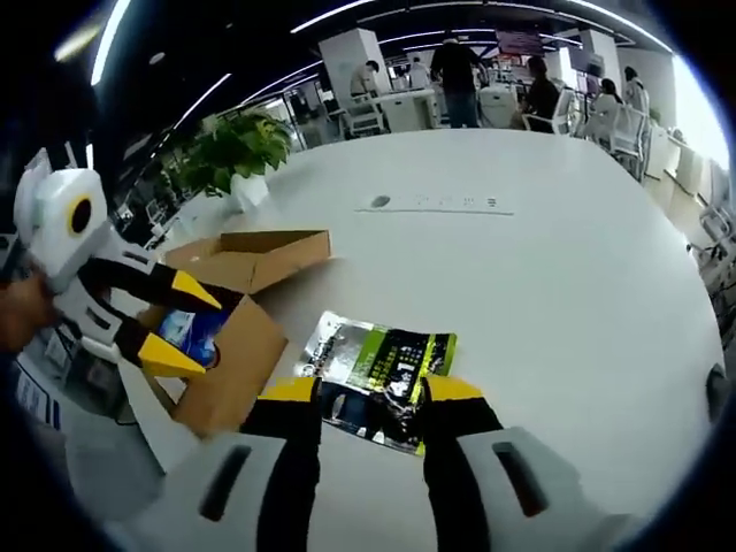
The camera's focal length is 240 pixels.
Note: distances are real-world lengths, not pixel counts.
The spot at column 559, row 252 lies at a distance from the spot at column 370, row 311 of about 27.0 cm.
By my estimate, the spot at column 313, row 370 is 23.9 cm from the camera.
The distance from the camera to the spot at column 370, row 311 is 28.1 cm.
